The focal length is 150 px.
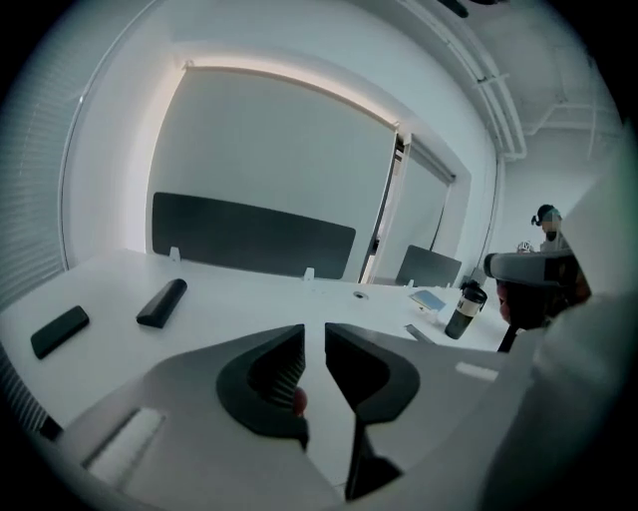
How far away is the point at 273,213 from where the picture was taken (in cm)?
50.7

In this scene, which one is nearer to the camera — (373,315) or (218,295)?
(218,295)

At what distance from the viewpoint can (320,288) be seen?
576 mm

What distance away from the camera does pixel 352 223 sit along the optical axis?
836 millimetres

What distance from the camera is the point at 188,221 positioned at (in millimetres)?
432

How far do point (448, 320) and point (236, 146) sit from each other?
1220 mm

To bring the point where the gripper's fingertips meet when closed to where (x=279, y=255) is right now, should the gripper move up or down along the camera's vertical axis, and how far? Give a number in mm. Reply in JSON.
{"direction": "up", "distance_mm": 41}

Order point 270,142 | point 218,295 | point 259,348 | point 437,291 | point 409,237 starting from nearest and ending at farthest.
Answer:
point 259,348, point 218,295, point 270,142, point 437,291, point 409,237

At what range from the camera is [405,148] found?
864mm

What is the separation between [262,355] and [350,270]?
90.0 cm

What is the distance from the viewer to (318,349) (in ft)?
0.98

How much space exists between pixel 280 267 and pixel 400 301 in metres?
0.55

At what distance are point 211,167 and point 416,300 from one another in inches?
45.46

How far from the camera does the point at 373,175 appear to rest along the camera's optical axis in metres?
0.79

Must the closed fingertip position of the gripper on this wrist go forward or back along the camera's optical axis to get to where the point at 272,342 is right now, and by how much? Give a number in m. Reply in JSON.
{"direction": "back", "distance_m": 0.031}

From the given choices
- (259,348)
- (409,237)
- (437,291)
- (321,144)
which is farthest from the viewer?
(409,237)

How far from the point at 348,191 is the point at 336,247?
0.36 m

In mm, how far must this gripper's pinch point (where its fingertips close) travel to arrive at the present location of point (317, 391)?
208

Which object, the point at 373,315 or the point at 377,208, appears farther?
the point at 377,208

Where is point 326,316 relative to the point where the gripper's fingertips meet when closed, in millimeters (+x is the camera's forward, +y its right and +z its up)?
(311, 21, -135)

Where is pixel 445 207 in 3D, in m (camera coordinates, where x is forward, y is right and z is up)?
(1.141, 1.219, 0.434)

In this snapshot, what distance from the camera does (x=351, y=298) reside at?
1.829 ft

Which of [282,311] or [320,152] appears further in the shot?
[320,152]

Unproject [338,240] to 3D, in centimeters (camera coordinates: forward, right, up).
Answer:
(60.5, 8.9, 5.2)

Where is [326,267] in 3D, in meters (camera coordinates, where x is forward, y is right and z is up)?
(0.634, 0.042, -0.064)

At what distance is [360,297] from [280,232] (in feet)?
1.32

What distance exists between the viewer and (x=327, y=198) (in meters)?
0.75
